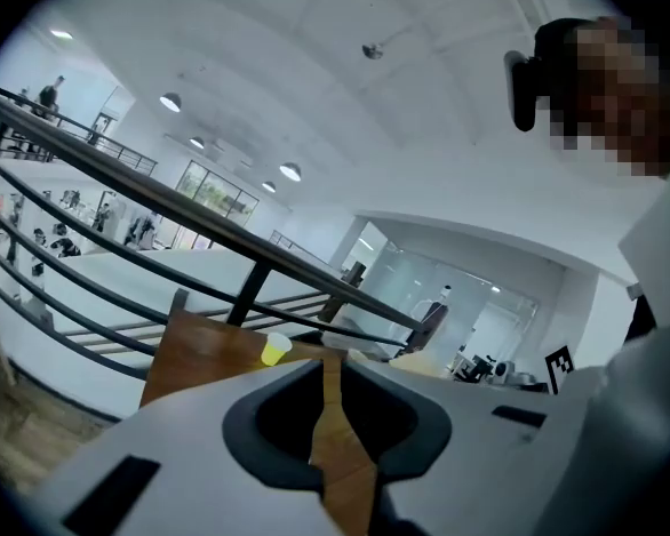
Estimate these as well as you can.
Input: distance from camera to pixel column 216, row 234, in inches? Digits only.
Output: 17.1
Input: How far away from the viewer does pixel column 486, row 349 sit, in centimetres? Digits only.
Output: 271.8
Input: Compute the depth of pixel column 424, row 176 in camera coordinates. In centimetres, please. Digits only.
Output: 245.4
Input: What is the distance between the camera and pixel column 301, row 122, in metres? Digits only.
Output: 2.977
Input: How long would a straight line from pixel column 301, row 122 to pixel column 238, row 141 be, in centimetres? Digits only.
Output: 209.1
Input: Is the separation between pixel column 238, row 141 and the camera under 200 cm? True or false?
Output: False.
